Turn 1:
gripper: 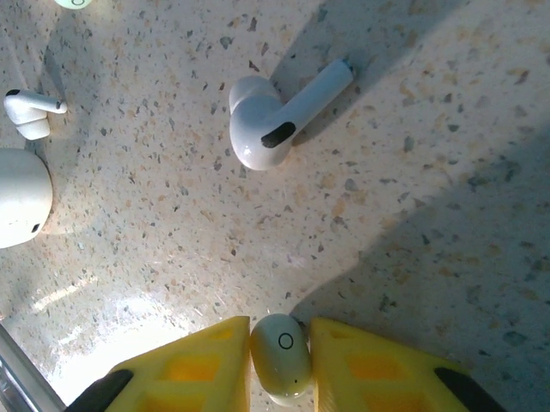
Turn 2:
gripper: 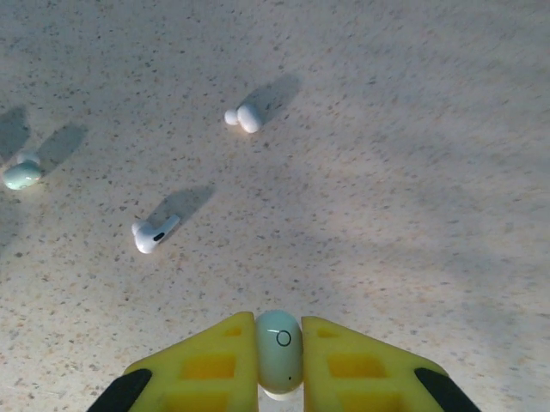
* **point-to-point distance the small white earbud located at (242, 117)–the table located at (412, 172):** 13.4 centimeters
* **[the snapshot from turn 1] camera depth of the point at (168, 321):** 13.3 centimeters
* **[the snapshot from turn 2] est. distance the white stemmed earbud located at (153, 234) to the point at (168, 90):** 11.3 centimeters
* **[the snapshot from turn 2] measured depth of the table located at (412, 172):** 25.4 centimeters
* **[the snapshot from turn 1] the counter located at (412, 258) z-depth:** 7.5 centimeters
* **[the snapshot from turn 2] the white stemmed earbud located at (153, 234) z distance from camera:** 21.4 centimeters
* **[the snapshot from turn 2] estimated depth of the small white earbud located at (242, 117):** 24.0 centimeters
